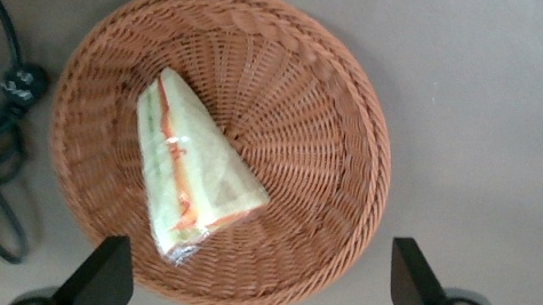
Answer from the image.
> aligned with the sandwich at x=191, y=165 within 50 mm? (Y/N)
N
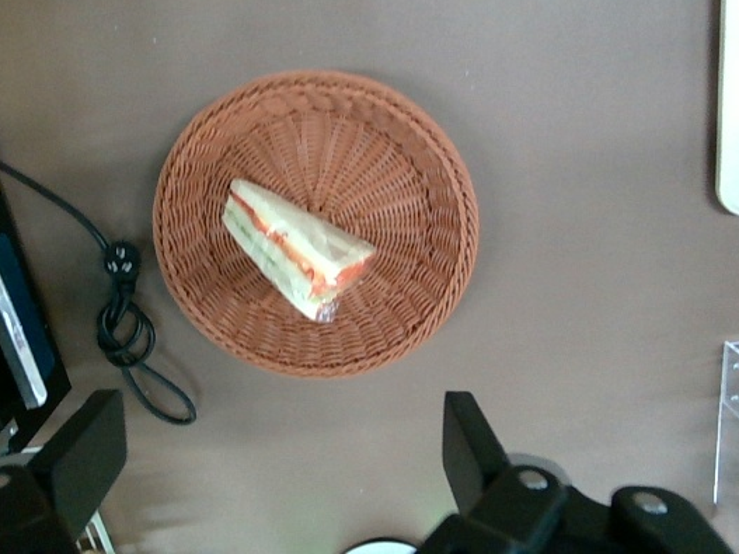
> aligned with the basket at x=417, y=133 within 50 mm? (Y/N)
N
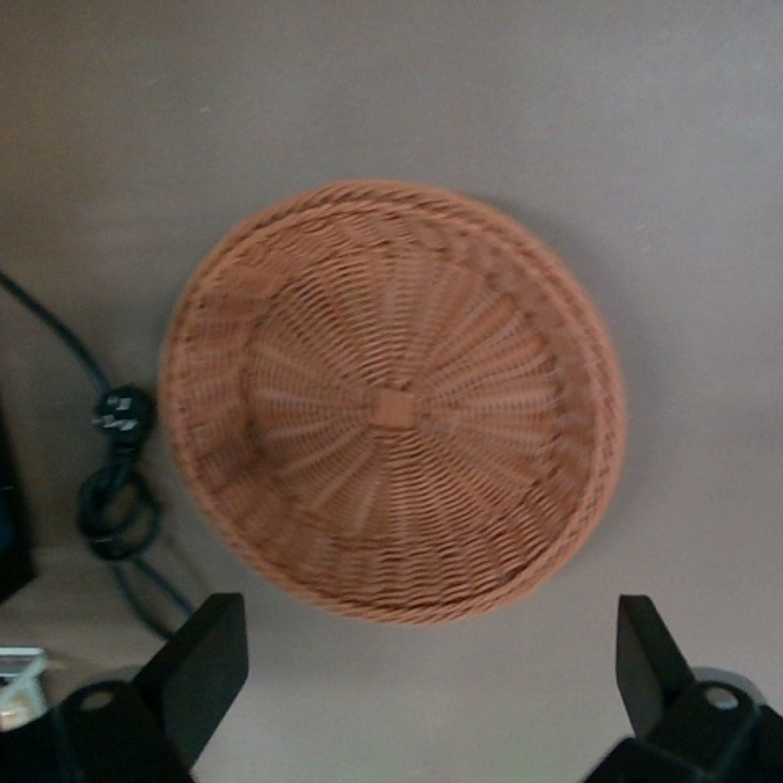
> aligned with the basket at x=390, y=400 within 20 mm? (Y/N)
N
